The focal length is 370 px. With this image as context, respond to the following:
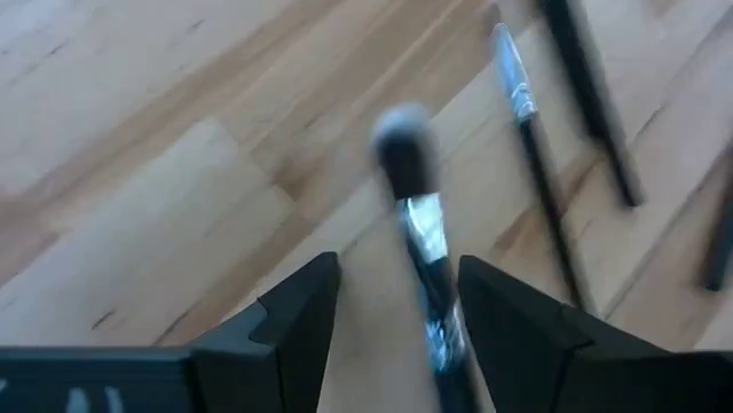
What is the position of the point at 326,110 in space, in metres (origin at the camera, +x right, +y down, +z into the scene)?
(-0.011, -0.027, 0.100)

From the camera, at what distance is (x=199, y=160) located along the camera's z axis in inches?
3.71

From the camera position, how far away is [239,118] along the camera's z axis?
0.096 meters

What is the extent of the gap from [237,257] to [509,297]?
0.220 ft

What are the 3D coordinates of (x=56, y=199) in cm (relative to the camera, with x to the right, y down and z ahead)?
(-7.5, -0.3, 8.8)

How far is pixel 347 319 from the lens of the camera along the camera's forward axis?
103 millimetres

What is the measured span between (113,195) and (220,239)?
2.7 cm

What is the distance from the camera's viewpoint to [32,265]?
87mm

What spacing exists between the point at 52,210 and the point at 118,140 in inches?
0.89

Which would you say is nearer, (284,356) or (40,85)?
(284,356)

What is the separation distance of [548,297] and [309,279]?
2.06 inches

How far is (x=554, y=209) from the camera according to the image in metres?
0.116

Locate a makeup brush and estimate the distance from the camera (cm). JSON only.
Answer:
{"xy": [418, 243], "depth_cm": 10.6}

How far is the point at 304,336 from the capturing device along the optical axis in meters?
0.073

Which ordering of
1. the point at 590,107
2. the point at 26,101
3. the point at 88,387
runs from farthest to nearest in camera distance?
the point at 590,107
the point at 26,101
the point at 88,387

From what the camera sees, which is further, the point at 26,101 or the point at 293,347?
the point at 26,101

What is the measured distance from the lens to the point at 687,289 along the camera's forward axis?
0.127m

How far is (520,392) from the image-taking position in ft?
0.241
